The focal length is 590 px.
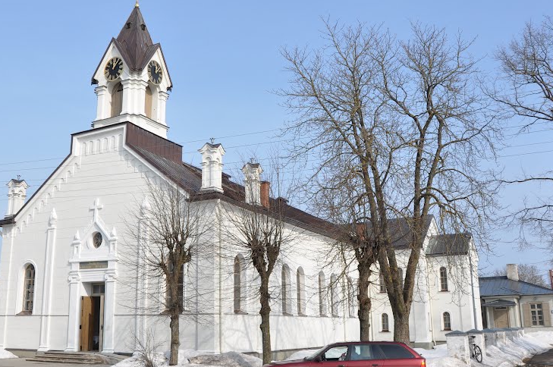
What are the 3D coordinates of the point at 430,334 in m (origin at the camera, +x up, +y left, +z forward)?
(-10.58, -10.80, 42.88)

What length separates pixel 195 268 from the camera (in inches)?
1057

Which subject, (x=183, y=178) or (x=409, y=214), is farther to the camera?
(x=183, y=178)

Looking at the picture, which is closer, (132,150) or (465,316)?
(132,150)

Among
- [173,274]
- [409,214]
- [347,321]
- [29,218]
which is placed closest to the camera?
[409,214]

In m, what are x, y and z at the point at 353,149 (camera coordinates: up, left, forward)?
(1.26, -2.83, 22.11)

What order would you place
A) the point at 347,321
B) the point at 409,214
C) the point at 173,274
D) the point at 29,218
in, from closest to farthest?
the point at 409,214 → the point at 173,274 → the point at 29,218 → the point at 347,321

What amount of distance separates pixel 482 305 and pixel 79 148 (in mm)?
39907

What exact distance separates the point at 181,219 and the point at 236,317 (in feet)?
16.7

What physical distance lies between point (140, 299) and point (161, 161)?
7351mm

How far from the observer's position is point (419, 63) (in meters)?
23.1

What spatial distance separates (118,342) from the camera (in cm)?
2764

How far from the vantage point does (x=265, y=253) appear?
24672 millimetres

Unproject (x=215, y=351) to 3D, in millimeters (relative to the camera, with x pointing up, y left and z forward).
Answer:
(-7171, 2643, 25425)

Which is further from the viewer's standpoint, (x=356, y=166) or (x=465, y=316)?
(x=465, y=316)

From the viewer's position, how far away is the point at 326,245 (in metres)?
35.8

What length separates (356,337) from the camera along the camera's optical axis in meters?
42.5

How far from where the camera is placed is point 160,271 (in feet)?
88.1

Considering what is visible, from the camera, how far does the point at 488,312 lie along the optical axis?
55528 mm

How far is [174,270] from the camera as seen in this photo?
85.1 feet

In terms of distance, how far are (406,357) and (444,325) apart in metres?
31.2

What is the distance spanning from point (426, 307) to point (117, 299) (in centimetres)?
2387

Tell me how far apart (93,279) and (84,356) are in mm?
3762
